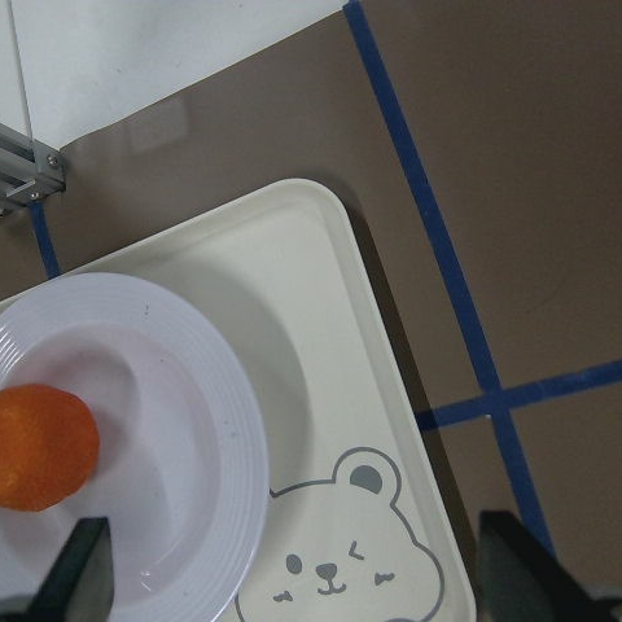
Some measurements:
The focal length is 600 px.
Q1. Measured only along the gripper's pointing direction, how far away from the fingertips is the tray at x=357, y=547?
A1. 149 mm

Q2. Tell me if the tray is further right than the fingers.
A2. Yes

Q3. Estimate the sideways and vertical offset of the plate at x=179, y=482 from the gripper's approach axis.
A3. Left by 52 mm / down by 66 mm

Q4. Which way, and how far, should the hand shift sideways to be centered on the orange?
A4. Left by 127 mm

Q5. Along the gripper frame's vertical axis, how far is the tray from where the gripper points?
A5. Down by 84 mm

